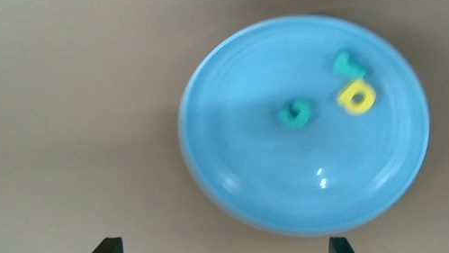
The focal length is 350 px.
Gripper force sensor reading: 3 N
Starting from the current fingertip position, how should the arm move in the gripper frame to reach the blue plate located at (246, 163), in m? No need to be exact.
right 0.01, up 0.00, forward 0.15
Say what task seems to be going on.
Picking or placing small plastic pieces
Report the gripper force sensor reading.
3 N
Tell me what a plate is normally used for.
Serving or holding food
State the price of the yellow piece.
Can't tell from the photo
